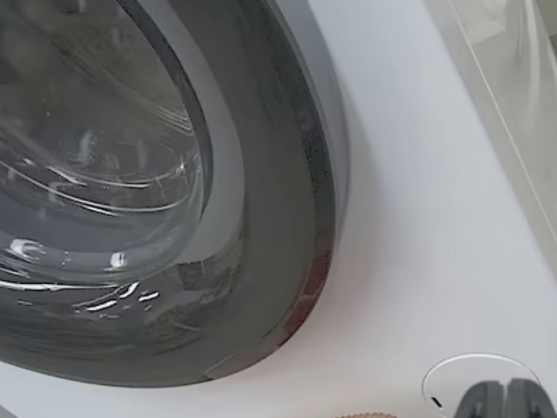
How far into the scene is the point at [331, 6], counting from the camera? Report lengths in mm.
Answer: 393 mm
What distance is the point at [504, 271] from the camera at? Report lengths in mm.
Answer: 466 mm
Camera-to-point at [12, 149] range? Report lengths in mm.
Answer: 580 mm
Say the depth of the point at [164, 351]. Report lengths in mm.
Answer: 556 mm
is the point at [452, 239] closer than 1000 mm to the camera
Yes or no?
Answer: yes
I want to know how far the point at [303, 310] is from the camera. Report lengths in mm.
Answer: 488 mm
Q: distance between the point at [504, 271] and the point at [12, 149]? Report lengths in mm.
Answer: 376 mm
